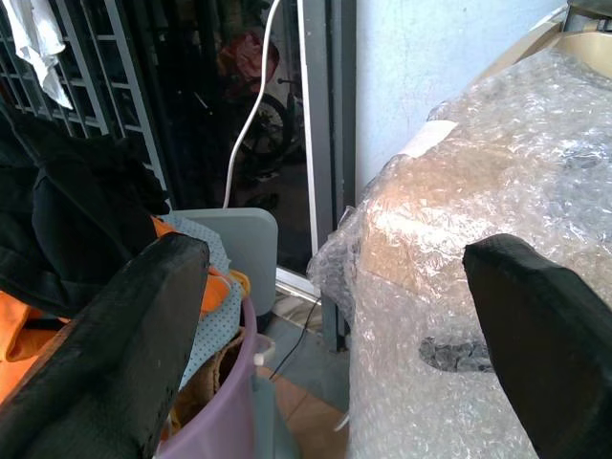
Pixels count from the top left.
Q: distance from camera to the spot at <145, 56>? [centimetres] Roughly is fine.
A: 101 centimetres.
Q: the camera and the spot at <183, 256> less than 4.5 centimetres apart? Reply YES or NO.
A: NO
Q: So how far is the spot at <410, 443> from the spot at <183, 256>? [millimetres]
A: About 211 millimetres apart.
